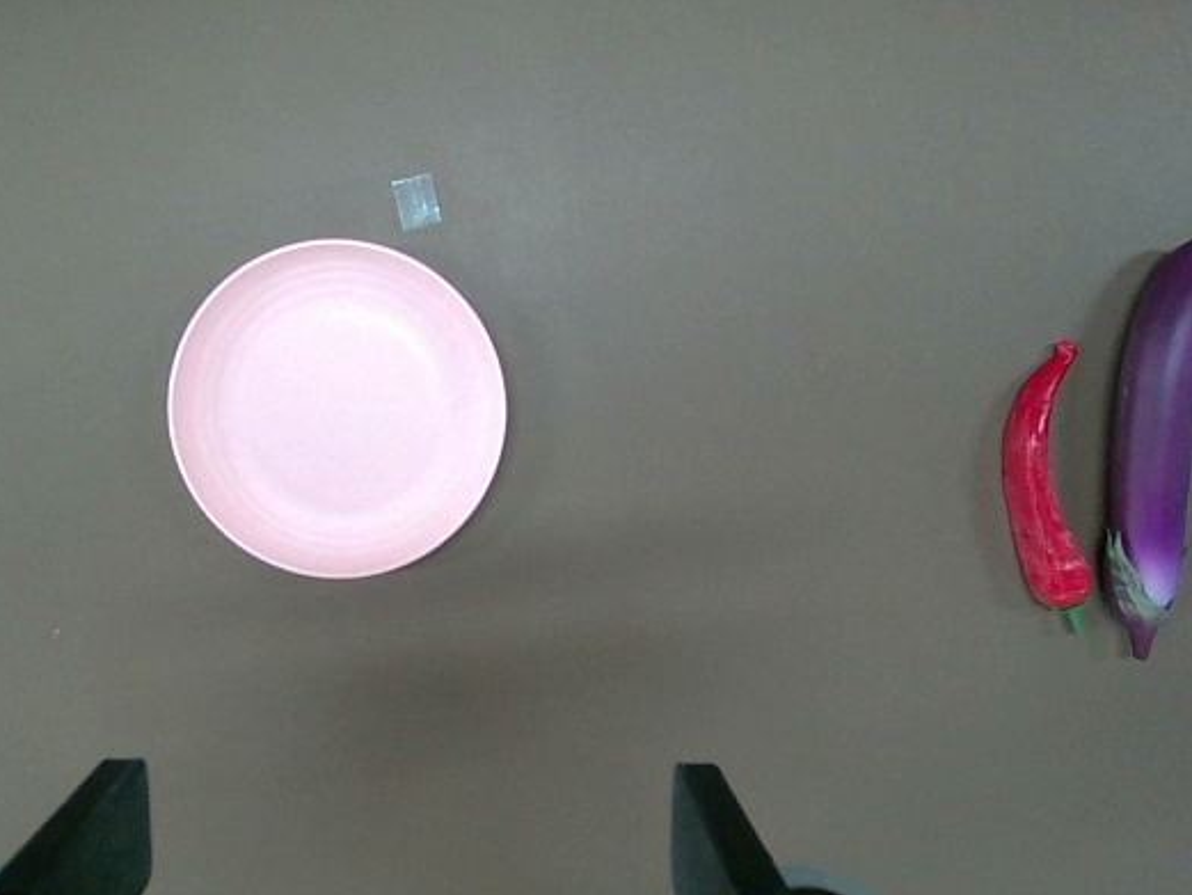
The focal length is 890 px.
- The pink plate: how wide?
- Roughly 0.194 m.
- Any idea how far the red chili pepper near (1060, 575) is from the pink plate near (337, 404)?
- Roughly 0.446 m.
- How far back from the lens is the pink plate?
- Roughly 0.531 m.
